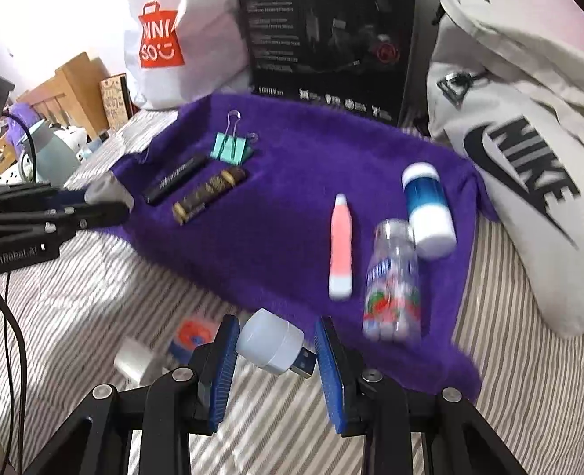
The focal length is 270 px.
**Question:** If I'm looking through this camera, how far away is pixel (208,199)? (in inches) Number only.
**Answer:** 9.4

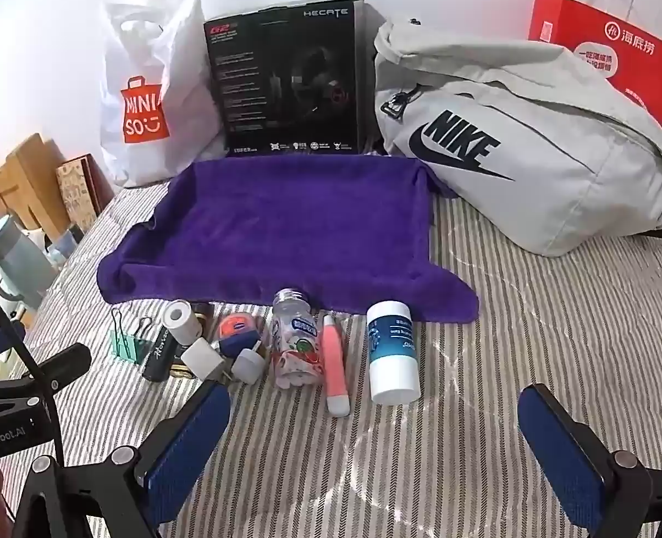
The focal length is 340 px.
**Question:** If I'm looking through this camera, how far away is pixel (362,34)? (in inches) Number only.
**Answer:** 14.2

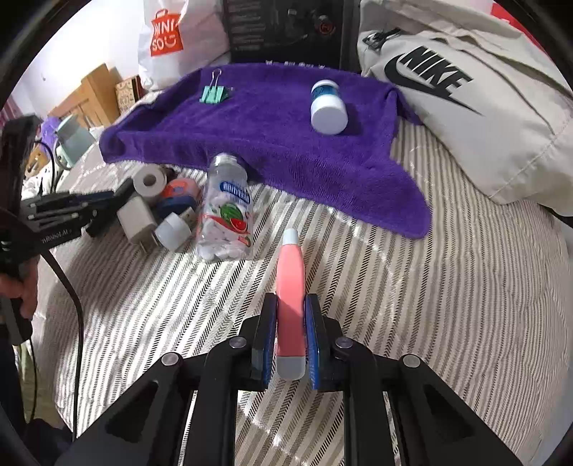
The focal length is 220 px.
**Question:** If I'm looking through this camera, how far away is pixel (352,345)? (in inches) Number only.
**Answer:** 3.0

